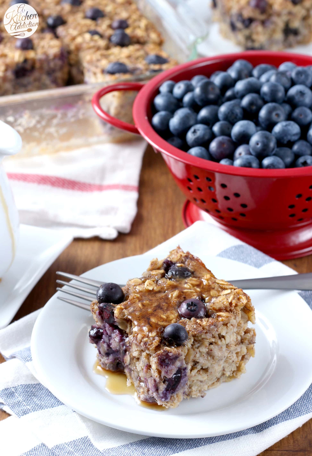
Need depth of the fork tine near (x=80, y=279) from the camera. Roughly 0.503 meters.
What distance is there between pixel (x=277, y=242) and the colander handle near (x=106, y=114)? Roughly 0.164 meters.
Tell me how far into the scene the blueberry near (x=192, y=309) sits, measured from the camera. Roughly 0.442 meters.
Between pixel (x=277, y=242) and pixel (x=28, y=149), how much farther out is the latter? Roughly 0.146 meters.
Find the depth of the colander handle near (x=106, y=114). Roughly 0.593 meters.
